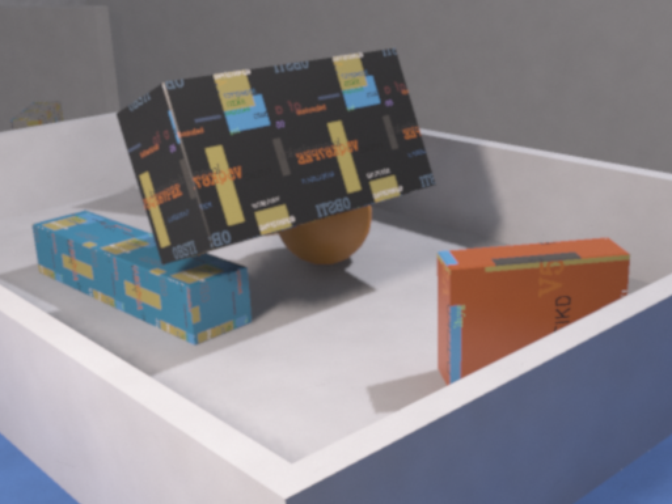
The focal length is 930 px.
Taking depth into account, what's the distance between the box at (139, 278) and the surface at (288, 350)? 10.8 cm
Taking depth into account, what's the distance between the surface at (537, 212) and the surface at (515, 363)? 33.3 cm
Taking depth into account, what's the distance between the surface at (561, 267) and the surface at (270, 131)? 18.0 cm
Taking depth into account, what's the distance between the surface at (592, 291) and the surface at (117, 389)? 24.9 cm
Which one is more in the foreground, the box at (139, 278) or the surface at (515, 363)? the surface at (515, 363)
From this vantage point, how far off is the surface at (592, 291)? 47.4 cm
